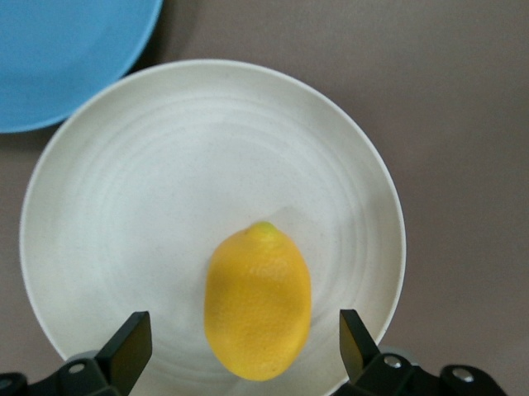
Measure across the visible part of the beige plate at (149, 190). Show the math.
Physical span ≈ 21.5 cm
Edges: (20, 228), (404, 228)
Span in the image = 404 − 20 = 384 px
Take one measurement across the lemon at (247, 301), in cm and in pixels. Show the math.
Physical span ≈ 5.9 cm
Edges: (204, 301), (311, 301)
Span in the image = 311 − 204 = 107 px
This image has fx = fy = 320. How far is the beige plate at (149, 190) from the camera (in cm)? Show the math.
Depth = focal length × physical span ÷ span in the image = 320 × 21.5 ÷ 384 = 17.9 cm
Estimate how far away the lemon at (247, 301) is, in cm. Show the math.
Depth = focal length × physical span ÷ span in the image = 320 × 5.9 ÷ 107 = 17.6 cm
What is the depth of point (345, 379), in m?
0.191
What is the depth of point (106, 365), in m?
0.111
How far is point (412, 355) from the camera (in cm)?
22.5
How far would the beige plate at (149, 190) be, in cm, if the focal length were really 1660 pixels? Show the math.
Depth = focal length × physical span ÷ span in the image = 1660 × 21.5 ÷ 384 = 92.9 cm
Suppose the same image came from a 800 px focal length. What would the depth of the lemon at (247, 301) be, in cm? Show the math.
Depth = focal length × physical span ÷ span in the image = 800 × 5.9 ÷ 107 = 44.1 cm
